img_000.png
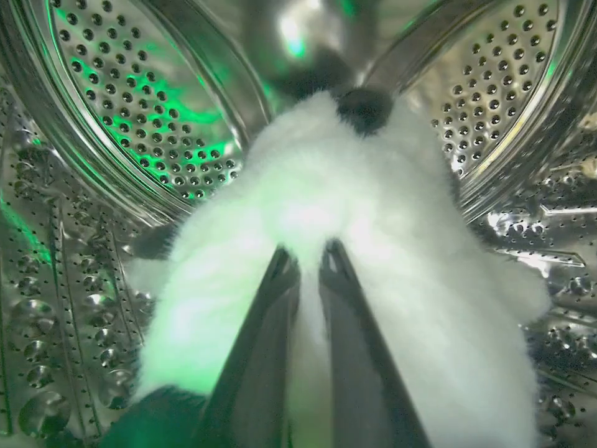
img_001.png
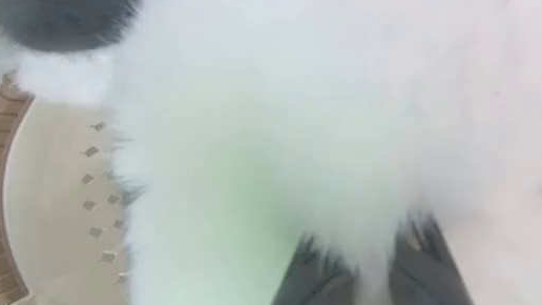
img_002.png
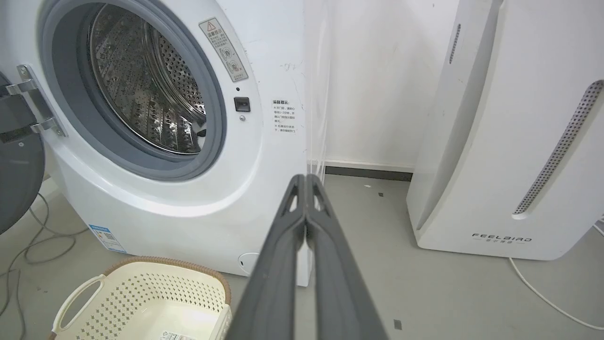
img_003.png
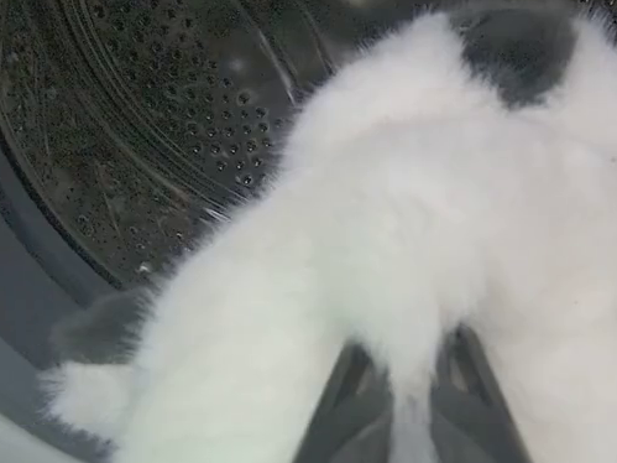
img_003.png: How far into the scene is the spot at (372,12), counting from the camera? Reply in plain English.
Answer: Looking through the camera, the spot at (372,12) is about 53.8cm away.
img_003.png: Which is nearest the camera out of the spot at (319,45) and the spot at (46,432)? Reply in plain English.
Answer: The nearer to the camera, of the spot at (319,45) and the spot at (46,432), is the spot at (46,432).
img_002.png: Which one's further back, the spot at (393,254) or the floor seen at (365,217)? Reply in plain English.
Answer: Of the two, the spot at (393,254) and the floor seen at (365,217), the farther is the floor seen at (365,217).
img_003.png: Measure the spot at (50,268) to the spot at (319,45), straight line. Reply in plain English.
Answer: distance from the spot at (50,268) to the spot at (319,45) is roughly 35.4cm
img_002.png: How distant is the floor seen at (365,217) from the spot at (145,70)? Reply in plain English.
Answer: The distance of the spot at (145,70) from the floor seen at (365,217) is about 79.7cm.
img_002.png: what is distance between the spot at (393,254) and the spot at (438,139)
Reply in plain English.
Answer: Measured point to point, the spot at (393,254) and the spot at (438,139) are 34.6cm apart.
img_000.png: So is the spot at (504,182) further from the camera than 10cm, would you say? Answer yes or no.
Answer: Yes
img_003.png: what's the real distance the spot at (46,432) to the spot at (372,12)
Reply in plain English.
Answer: The 3D distance between the spot at (46,432) and the spot at (372,12) comes to 42.3cm.
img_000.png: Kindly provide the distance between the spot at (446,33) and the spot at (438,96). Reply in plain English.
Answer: The distance of the spot at (446,33) from the spot at (438,96) is about 5.8cm.
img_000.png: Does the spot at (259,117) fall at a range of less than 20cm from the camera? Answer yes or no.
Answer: No
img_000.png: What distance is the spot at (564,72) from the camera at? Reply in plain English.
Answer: The scene depth at the spot at (564,72) is 25.0cm.
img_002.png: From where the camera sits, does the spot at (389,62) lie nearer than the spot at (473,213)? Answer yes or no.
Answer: No
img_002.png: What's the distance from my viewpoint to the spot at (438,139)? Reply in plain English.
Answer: The spot at (438,139) lies at roughly 55.4cm from the camera.
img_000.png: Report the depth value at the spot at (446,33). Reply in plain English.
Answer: The scene depth at the spot at (446,33) is 27.5cm.
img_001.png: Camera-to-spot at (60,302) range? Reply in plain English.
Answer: The spot at (60,302) has a depth from the camera of 23.5cm.
